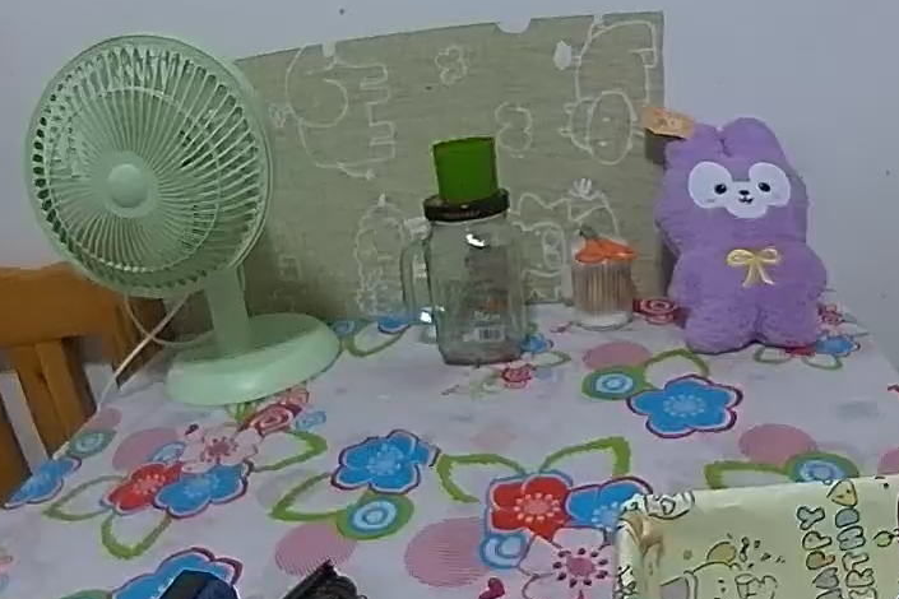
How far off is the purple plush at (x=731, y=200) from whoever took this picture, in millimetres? Roughly 654 millimetres from the viewpoint.
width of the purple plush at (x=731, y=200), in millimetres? Something like 116 millimetres.
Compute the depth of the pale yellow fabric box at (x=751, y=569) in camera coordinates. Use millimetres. Approximately 308 millimetres.
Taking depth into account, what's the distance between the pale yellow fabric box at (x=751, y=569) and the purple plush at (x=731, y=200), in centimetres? It's about 41.6 centimetres.
